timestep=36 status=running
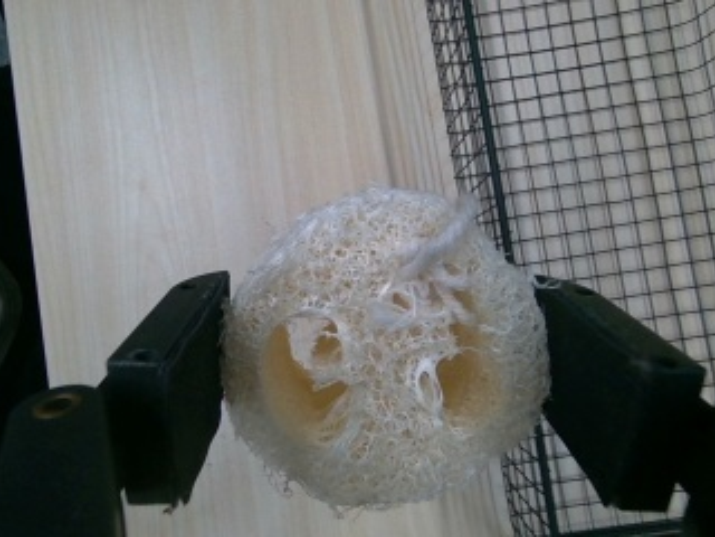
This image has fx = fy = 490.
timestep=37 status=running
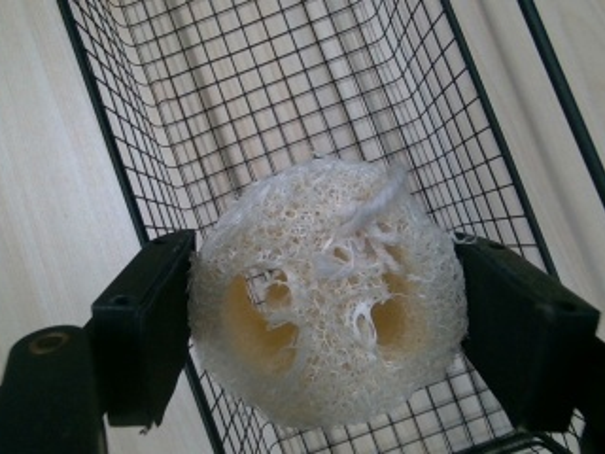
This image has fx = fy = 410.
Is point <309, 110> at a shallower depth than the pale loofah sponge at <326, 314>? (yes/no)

no

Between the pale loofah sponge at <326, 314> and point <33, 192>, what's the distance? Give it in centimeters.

23.9 cm

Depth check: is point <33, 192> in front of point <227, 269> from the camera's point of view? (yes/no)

no

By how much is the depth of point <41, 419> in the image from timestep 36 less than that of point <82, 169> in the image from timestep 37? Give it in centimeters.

18.3 cm

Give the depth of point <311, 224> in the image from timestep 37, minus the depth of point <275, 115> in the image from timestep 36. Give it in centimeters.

-20.6 cm

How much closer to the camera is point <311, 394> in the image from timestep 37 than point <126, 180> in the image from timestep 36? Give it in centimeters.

19.7 cm

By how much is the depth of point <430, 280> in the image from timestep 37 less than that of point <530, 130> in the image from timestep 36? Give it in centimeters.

20.1 cm

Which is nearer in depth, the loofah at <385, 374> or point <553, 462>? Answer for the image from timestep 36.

the loofah at <385, 374>

